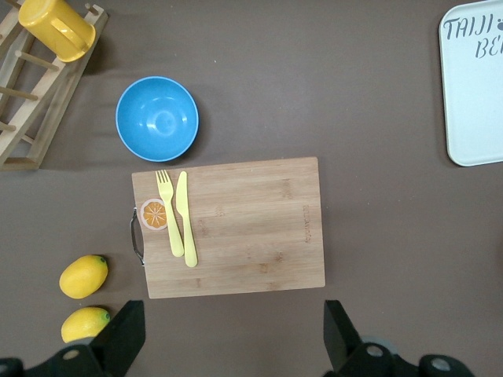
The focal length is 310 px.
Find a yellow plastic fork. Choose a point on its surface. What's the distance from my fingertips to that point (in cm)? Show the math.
Where the fingertips would meet: at (234, 307), depth ≈ 16.4 cm
Yellow plastic fork: at (165, 184), depth ≈ 53.6 cm
Ahead = object depth - fingertip depth = 53.6 - 16.4 = 37.2 cm
Right of the fingertips ≈ -14.6 cm
Down from the fingertips ≈ -7.4 cm
Total distance = √(ahead² + right² + down²) = √(37.2² + (-14.6)² + (-7.4)²) = 40.6 cm
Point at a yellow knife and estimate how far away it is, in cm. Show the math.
Pixel: (182, 195)
Edges: (179, 175), (191, 267)
Span in the image = √((191 - 179)² + (267 - 175)²) = 93 px
Real span ≈ 16.6 cm
Distance from the camera = focal length × real span / span in the image = 310 × 16.6 / 93 = 55.3 cm
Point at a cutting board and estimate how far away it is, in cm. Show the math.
Pixel: (255, 211)
Edges: (142, 235), (320, 221)
Span in the image = √((320 - 142)² + (235 - 221)²) = 179 px
Real span ≈ 32.2 cm
Distance from the camera = focal length × real span / span in the image = 310 × 32.2 / 179 = 55.8 cm
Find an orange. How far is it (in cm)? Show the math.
Pixel: (152, 212)
Edges: (153, 199), (153, 229)
Span in the image = 229 - 199 = 30 px
Real span ≈ 5.6 cm
Distance from the camera = focal length × real span / span in the image = 310 × 5.6 / 30 = 57.9 cm
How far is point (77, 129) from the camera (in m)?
0.545
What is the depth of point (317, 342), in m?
0.581
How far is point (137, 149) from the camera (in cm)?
50.3
